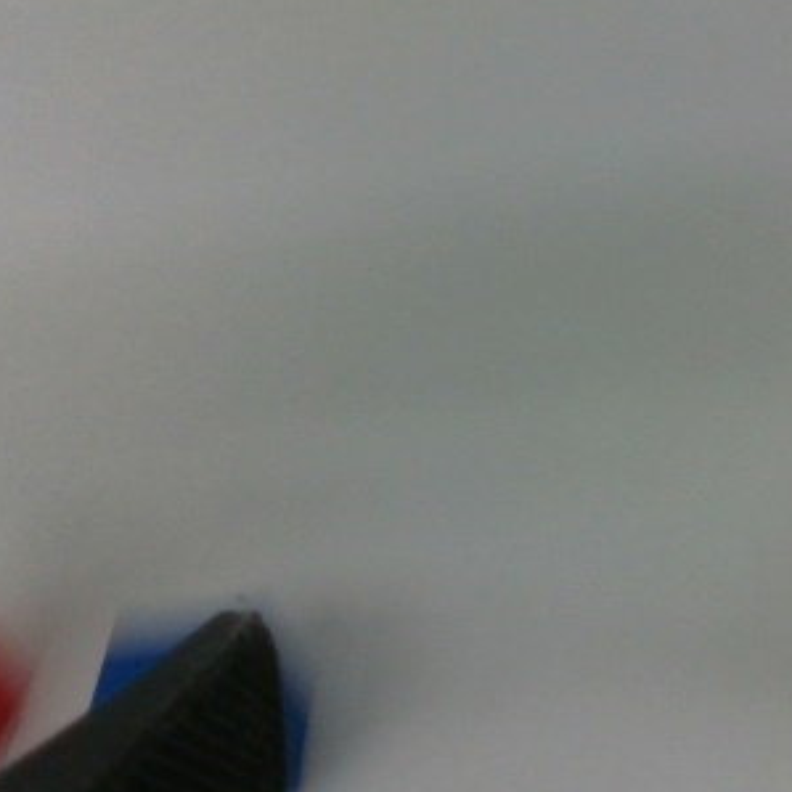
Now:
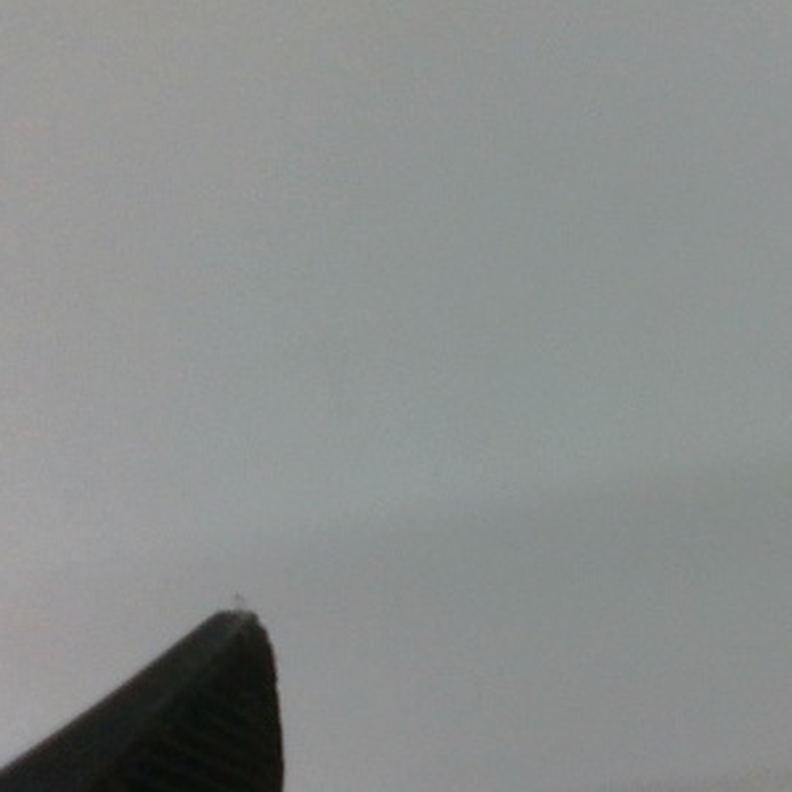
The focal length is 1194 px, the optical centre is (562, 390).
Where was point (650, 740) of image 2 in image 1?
[544, 117]
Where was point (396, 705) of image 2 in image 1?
[288, 91]
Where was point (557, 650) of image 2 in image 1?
[448, 27]
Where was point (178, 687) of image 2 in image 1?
on the gripper
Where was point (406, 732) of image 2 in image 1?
[302, 118]
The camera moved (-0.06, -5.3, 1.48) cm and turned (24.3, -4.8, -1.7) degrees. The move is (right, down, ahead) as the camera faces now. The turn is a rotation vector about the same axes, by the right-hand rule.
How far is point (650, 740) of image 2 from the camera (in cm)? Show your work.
In image 1: (544, 117)
Lens distortion: small
Corrected for the turn = (544, 117) rotated by (-24.3, 4.8, 1.7) degrees = (646, 633)
Parallax in y = 633 - 740 = -107 px
Pixels from centre = 633 - 390 = 243 px
Depth = (focal length * move down - pixels from centre * move ahead) / parallax = (1194 * (-5.3) - 243 * 1.48) / (-107) = (-6328.2 - 359.64) / (-107) = -6687.84 / (-107) = 62.5 cm
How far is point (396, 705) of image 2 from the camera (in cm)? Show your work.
In image 1: (288, 91)
Lens distortion: small
Corrected for the turn = (288, 91) rotated by (-24.3, 4.8, 1.7) degrees = (397, 600)
Parallax in y = 600 - 705 = -105 px
Pixels from centre = 600 - 390 = 210 px
Depth = (focal length * move down - pixels from centre * move ahead) / parallax = (1194 * (-5.3) - 210 * 1.48) / (-105) = (-6328.2 - 310.8) / (-105) = -6639 / (-105) = 63.2 cm
